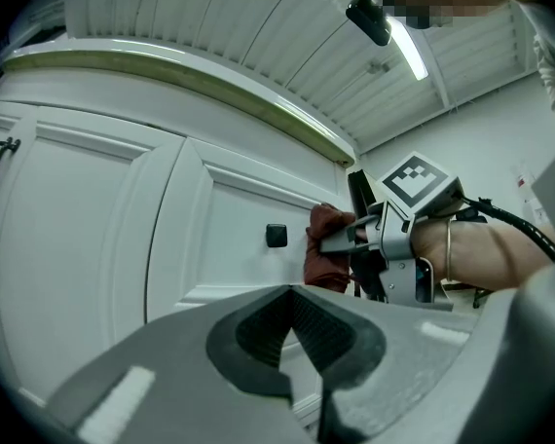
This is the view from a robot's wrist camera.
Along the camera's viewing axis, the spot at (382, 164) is 220.4 centimeters out.
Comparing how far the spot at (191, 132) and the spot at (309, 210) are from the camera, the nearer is the spot at (191, 132).
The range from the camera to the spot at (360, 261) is 17.5 centimeters.
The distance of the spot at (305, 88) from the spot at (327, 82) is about 34.1 centimeters.
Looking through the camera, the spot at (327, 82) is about 148.7 centimeters away.
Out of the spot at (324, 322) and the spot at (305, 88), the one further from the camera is the spot at (305, 88).
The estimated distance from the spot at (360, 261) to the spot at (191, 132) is 28.6 centimeters.
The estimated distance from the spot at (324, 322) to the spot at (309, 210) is 20.1 centimeters.
